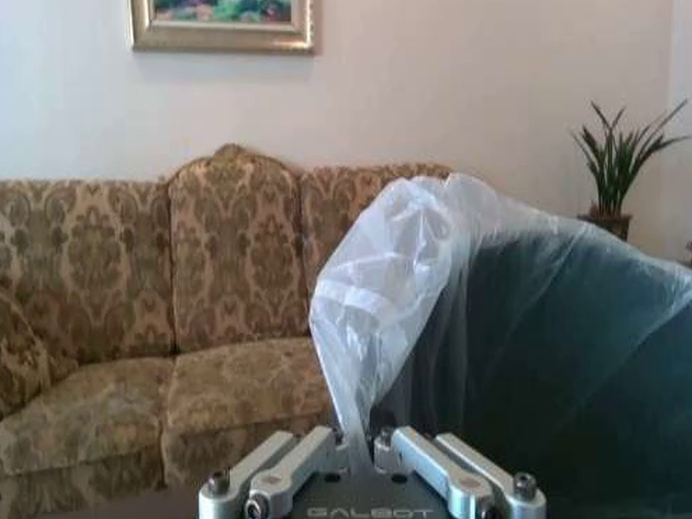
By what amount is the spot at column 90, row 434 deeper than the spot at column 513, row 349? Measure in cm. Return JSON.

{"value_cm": 89.8}

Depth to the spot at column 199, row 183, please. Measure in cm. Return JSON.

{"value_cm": 180.5}

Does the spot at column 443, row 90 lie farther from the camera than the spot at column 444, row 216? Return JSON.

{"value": true}

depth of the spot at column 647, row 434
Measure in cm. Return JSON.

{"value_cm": 23.6}

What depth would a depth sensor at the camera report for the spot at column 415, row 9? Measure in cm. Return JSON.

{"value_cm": 228.9}

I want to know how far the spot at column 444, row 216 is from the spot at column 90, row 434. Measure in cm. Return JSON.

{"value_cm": 122.2}

